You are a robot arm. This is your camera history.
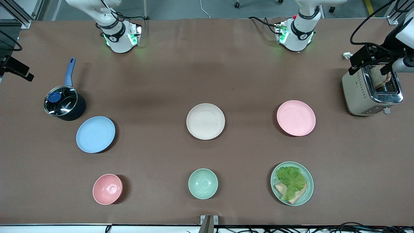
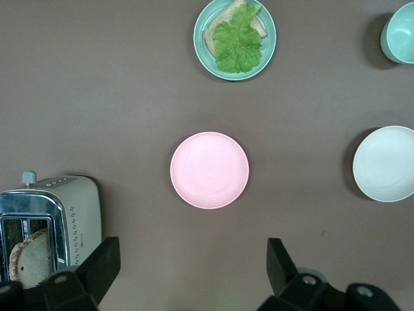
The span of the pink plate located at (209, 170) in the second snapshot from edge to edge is 20.1 centimeters.
